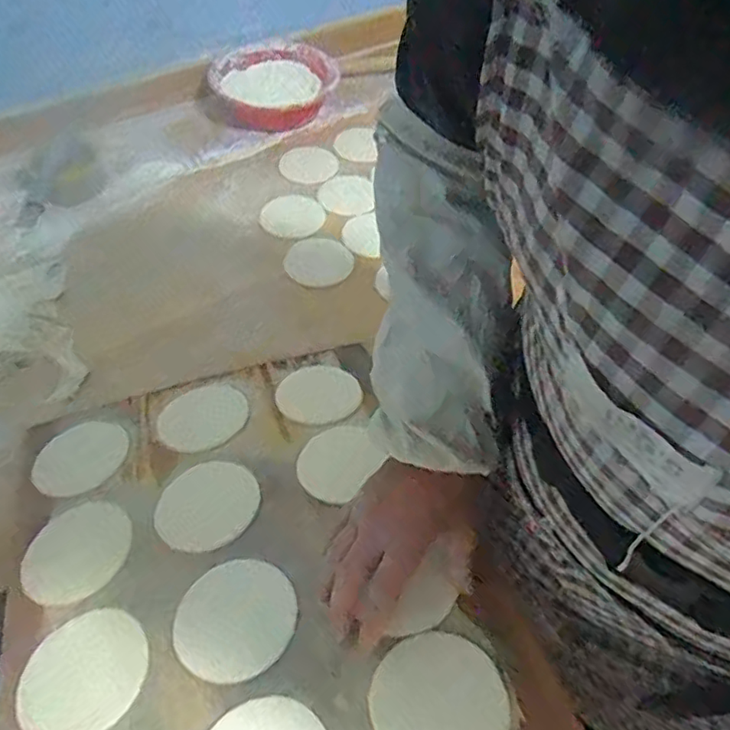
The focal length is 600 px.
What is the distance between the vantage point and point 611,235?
18.5 centimetres

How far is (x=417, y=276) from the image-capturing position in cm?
42.1

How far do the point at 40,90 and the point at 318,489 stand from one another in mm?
708

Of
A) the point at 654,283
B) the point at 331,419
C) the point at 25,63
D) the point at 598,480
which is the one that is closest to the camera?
the point at 654,283

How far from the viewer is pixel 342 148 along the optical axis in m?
0.997

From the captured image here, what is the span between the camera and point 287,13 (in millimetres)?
987

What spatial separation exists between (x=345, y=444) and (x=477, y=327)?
0.723ft

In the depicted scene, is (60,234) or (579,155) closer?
(579,155)

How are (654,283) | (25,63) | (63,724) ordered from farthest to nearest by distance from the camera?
1. (25,63)
2. (63,724)
3. (654,283)

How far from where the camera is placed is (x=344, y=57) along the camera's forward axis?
1018mm

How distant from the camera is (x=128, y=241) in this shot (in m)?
0.825

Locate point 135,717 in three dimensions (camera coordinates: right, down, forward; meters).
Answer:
(-0.163, 0.251, 0.425)

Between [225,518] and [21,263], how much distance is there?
46.4 centimetres

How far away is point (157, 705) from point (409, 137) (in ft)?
1.430

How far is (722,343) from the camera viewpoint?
166mm

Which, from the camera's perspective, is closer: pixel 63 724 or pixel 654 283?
pixel 654 283

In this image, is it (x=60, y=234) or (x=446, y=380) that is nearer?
(x=446, y=380)

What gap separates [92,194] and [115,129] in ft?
0.427

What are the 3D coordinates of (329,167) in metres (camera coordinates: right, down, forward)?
(-0.055, -0.304, 0.919)

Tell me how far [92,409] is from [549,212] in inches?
22.98

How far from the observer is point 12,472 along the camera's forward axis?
2.072 ft

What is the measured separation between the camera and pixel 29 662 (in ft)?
1.474

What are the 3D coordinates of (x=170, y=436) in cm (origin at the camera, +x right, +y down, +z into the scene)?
(-19.9, 7.3, 61.2)
